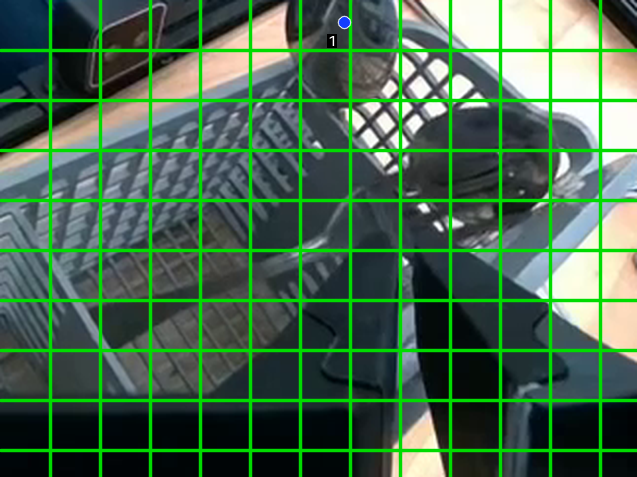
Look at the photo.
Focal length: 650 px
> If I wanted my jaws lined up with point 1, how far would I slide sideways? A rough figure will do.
1 centimeter to the left.
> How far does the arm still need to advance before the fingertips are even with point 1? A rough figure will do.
About 10 centimeters.
